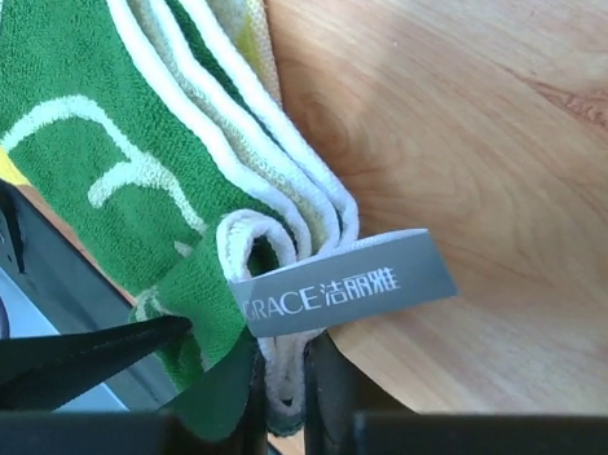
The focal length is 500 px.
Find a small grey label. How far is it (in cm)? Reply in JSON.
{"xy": [396, 273], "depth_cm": 9.7}
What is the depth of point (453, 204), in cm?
11.3
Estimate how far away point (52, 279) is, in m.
0.335
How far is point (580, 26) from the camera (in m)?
0.082
